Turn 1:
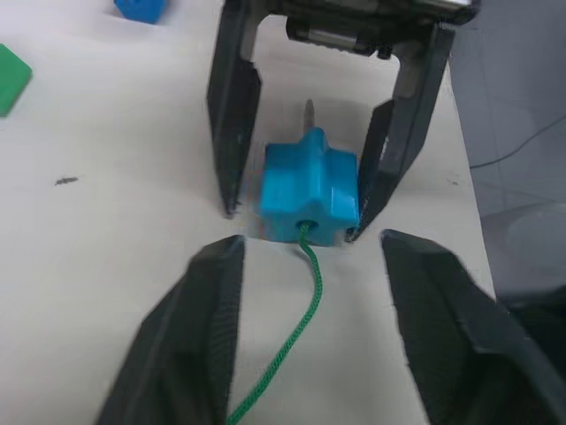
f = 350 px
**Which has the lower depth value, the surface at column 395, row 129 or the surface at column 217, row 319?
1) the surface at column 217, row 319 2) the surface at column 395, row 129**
1) the surface at column 217, row 319

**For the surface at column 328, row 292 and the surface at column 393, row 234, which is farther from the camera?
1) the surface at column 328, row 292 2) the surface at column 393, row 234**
1) the surface at column 328, row 292

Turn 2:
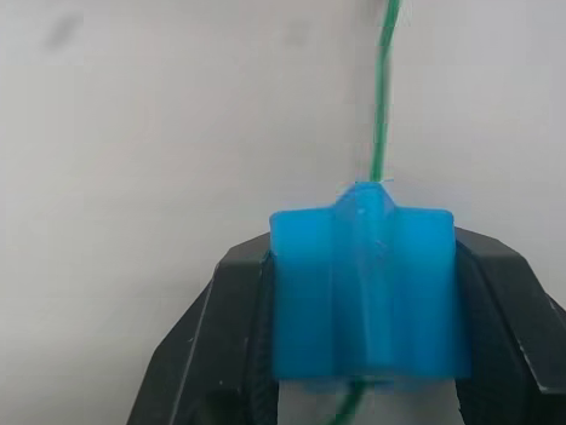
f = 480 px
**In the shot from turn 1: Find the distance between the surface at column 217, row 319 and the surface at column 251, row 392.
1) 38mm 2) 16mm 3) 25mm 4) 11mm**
1) 38mm

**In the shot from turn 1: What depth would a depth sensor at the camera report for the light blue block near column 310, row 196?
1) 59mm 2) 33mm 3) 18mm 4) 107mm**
4) 107mm

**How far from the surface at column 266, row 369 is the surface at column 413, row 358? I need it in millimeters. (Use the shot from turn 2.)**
23mm

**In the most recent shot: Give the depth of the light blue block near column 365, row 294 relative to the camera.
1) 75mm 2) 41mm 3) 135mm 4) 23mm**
1) 75mm

